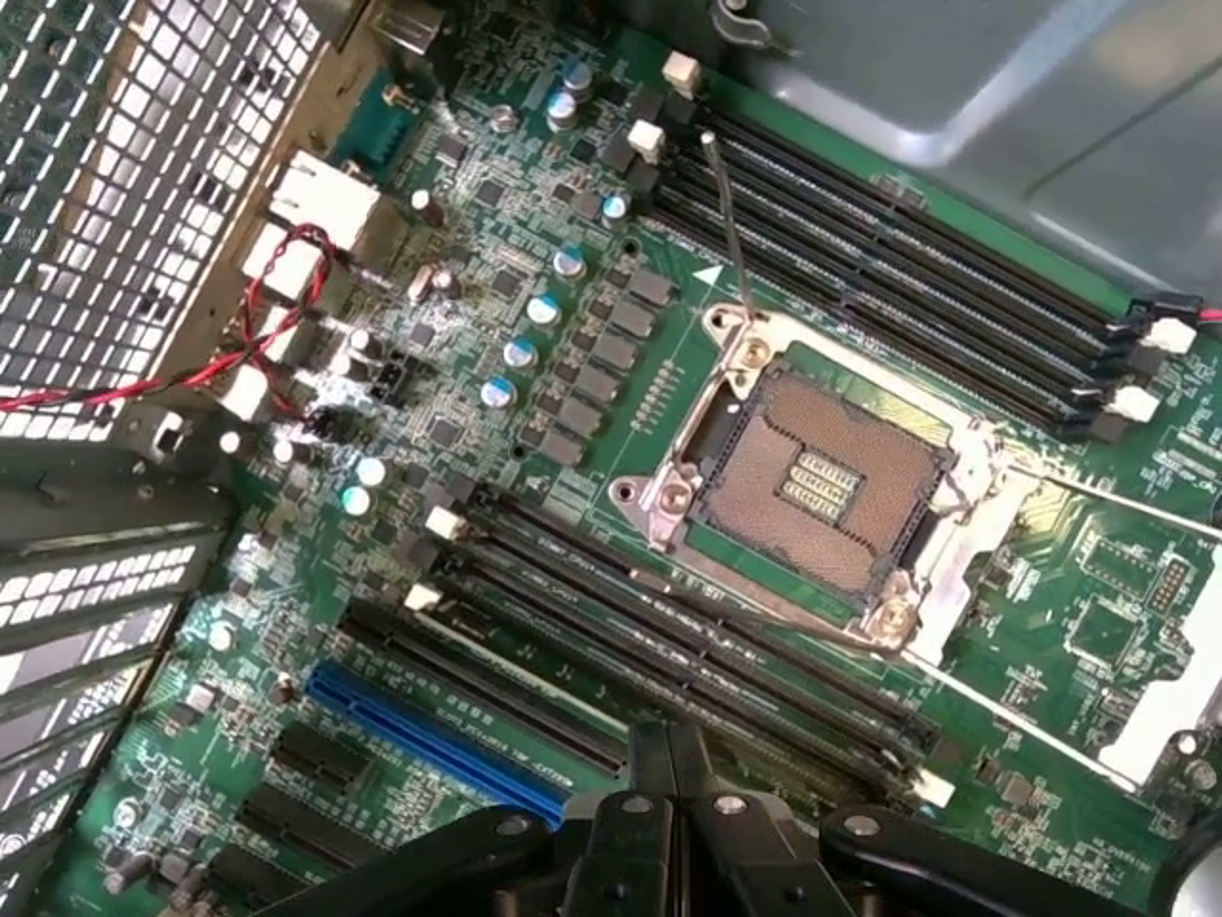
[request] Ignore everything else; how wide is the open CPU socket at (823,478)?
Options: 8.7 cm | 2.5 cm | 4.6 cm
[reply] 8.7 cm
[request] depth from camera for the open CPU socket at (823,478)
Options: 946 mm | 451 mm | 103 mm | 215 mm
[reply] 215 mm
